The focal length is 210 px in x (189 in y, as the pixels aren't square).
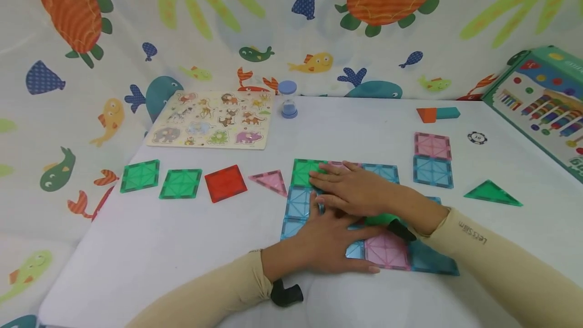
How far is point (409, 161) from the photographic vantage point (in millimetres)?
479

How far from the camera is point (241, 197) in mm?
440

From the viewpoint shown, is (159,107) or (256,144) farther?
(159,107)

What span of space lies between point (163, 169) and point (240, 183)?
0.618ft

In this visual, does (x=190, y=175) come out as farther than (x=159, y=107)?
No

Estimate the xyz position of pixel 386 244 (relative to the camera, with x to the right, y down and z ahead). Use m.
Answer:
(0.162, 0.159, 0.382)

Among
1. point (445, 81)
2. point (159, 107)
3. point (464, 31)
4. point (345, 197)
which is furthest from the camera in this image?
point (159, 107)

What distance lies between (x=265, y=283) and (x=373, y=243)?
0.205 m

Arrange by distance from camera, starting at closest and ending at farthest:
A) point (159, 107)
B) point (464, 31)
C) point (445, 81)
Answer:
1. point (464, 31)
2. point (445, 81)
3. point (159, 107)

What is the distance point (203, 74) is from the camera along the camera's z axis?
580 millimetres

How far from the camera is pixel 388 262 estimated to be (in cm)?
36.6

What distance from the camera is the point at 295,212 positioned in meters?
0.423

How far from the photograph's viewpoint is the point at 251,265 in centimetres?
29.9

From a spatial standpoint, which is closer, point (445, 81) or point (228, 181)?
point (228, 181)

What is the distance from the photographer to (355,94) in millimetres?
587

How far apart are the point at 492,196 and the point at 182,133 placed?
0.704m

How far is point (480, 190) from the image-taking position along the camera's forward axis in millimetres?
428

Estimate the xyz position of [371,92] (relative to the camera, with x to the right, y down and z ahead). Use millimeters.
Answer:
(205, -218, 583)

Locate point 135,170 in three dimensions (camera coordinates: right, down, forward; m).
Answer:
(-0.368, 0.014, 0.487)

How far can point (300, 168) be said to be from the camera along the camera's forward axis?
47.6cm

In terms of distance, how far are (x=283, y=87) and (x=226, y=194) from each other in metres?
0.288

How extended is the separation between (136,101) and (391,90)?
652 millimetres

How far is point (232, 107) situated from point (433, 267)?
0.593m
